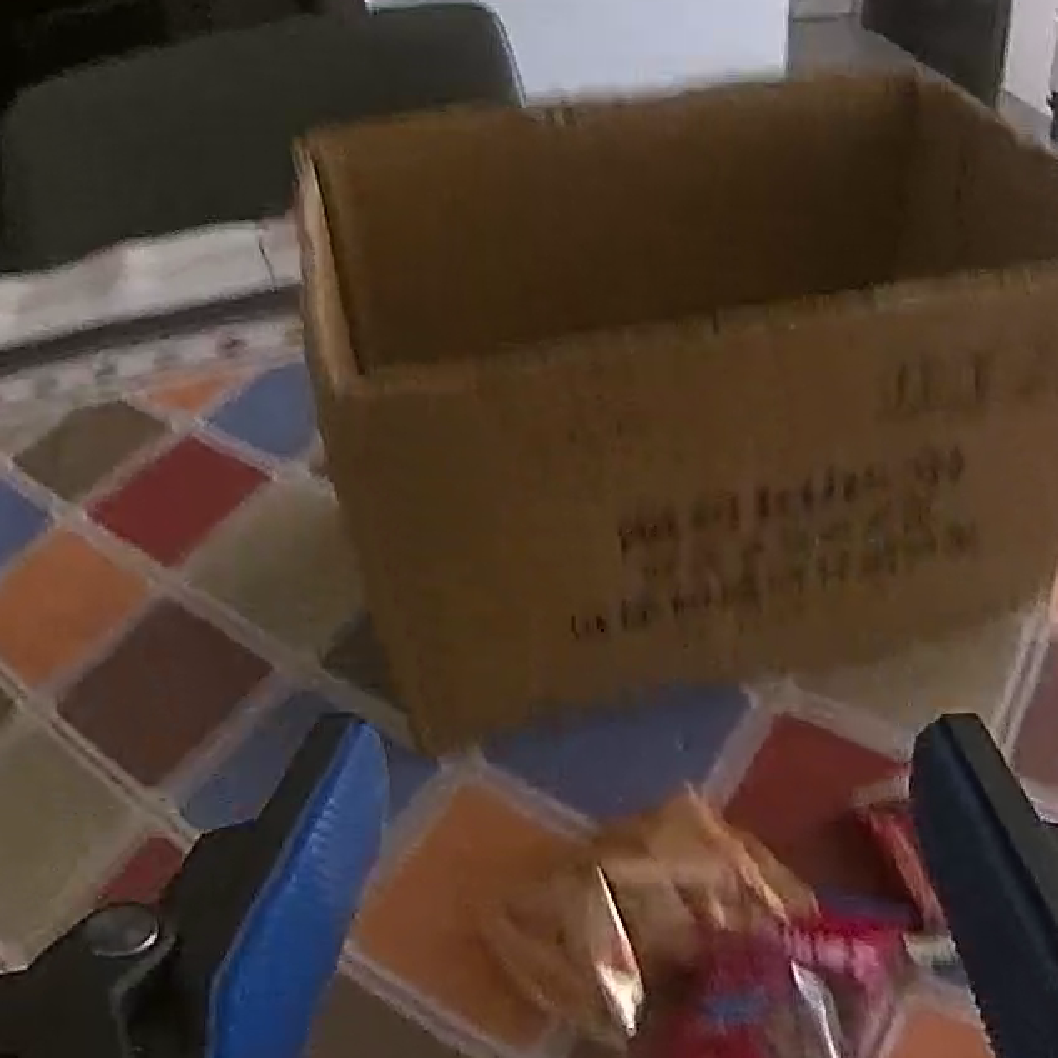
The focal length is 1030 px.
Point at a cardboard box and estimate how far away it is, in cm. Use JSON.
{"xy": [710, 384], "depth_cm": 24.0}
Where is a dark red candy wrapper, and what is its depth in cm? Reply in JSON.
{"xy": [775, 1032], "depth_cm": 22.9}
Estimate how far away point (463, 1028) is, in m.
0.246
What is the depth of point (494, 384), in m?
0.223
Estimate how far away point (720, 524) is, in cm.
27.4
